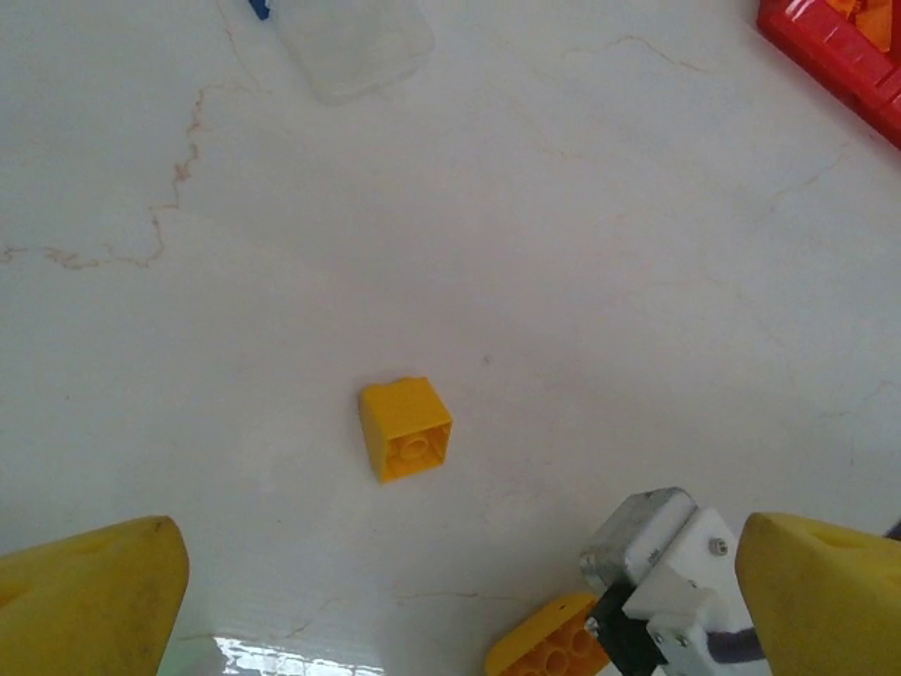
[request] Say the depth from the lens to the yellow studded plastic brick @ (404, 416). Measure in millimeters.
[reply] 237
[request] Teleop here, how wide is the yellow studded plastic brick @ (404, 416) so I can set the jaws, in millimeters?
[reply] 39
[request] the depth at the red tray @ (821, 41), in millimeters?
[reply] 392
